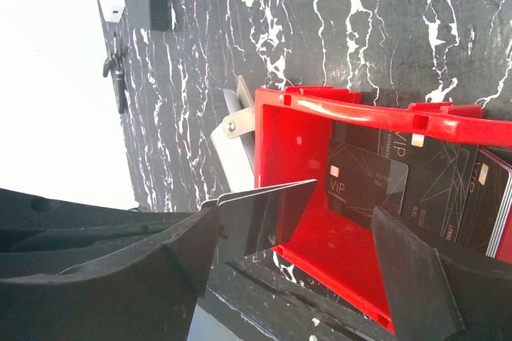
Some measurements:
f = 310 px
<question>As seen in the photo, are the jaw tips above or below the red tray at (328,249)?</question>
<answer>above</answer>
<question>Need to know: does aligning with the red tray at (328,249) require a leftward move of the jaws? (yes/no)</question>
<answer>no</answer>
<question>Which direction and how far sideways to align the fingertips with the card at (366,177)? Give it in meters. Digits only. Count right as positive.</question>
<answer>0.056</answer>
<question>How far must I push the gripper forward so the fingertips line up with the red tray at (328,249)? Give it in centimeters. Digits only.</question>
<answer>2.2</answer>
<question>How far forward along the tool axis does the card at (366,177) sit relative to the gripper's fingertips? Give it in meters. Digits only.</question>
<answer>0.072</answer>
